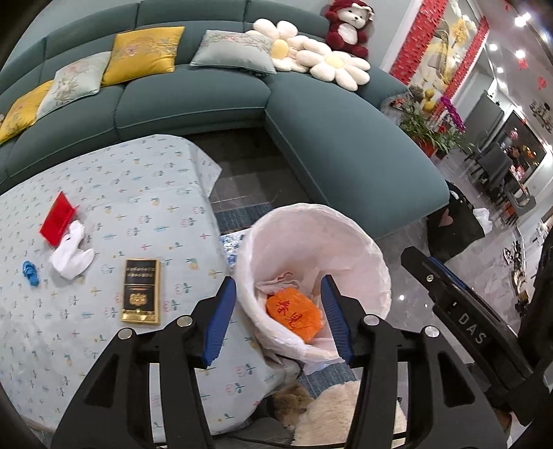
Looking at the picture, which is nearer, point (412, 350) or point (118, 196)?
point (412, 350)

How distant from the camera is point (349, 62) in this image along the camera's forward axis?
3.593 feet

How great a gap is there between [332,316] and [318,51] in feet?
5.088

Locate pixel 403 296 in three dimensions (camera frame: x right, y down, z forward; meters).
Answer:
(0.604, 0.344, 0.855)

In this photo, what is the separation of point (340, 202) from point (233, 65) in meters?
0.843

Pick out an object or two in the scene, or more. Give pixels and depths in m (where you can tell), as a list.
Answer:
- red packet (57,219)
- orange crumpled bag (294,313): 0.399 m
- teal sectional sofa (346,149): 0.640 m
- white crumpled tissue (71,250)
- small blue clip (29,273)
- tablecloth (138,193): 0.324 m

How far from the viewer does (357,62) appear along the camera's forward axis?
1080 millimetres

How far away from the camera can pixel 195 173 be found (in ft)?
1.276

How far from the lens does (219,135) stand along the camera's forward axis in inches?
45.41

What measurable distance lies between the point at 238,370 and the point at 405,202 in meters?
0.669

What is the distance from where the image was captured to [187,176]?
14.63 inches

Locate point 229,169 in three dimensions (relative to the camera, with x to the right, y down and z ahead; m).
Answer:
(-0.239, -0.277, 1.026)

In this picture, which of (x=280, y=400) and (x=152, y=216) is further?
(x=280, y=400)

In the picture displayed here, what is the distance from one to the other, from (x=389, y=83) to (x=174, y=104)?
1.315m

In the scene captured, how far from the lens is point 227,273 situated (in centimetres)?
29.3

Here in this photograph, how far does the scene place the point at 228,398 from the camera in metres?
0.193

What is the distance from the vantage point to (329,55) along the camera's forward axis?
1.083 metres

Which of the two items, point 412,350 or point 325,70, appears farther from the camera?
point 325,70
